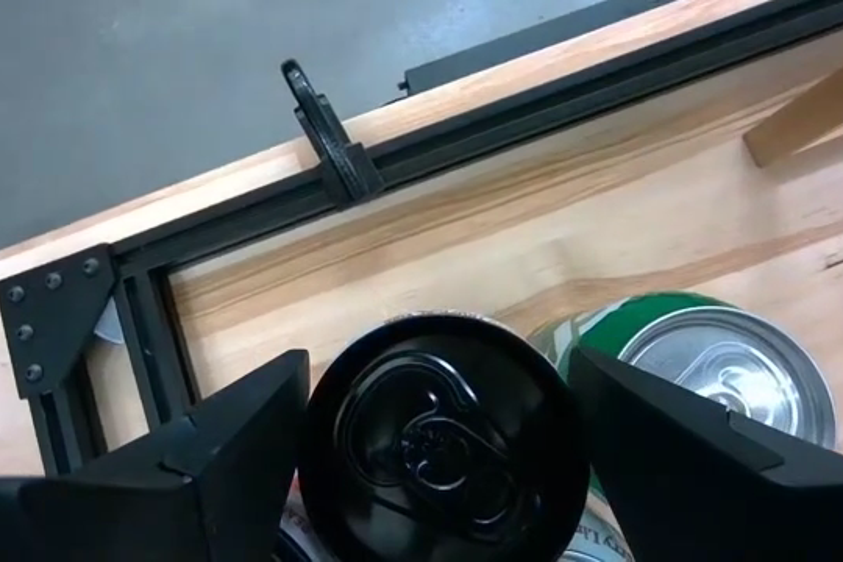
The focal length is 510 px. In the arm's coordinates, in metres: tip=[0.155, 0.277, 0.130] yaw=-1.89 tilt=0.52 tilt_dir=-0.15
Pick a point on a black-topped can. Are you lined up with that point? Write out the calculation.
Black-topped can: at (439, 430)
Spot straight below the gripper: (444, 373)
Error right in the image ≈ -0.001 m
Error up in the image ≈ -0.011 m
Image right, in the arm's axes = (cos(yaw), sin(yaw)) = (cos(-1.89), sin(-1.89)) = (-0.314, -0.949)
Image up, in the arm's axes = (-sin(yaw), cos(yaw)) = (0.949, -0.314)
Move = error right × image right + error up × image up = -0.001 × (-0.314, -0.949) + (-0.011) × (0.949, -0.314) = (-0.010, 0.004) m
New position = tip + move = (0.155, 0.277) + (-0.010, 0.004) = (0.145, 0.281) m
Distance to move = √((-0.010)² + 0.004²) = 0.011 m
Lined up (within 0.02 m)? 0.011 < 0.02, so yes
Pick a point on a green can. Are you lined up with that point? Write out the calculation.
Green can: at (707, 367)
Spot straight below the gripper: (444, 373)
Error right in the image ≈ 0.062 m
Error up in the image ≈ 0.000 m
Image right, in the arm's axes = (cos(yaw), sin(yaw)) = (cos(-1.89), sin(-1.89)) = (-0.314, -0.949)
Image up, in the arm's axes = (-sin(yaw), cos(yaw)) = (0.949, -0.314)
Move = error right × image right + error up × image up = 0.062 × (-0.314, -0.949) + 0.000 × (0.949, -0.314) = (-0.019, -0.059) m
New position = tip + move = (0.155, 0.277) + (-0.019, -0.059) = (0.136, 0.218) m
Distance to move = √((-0.019)² + (-0.059)²) = 0.062 m
Lined up (within 0.02 m)? 0.062 ≥ 0.02, so no
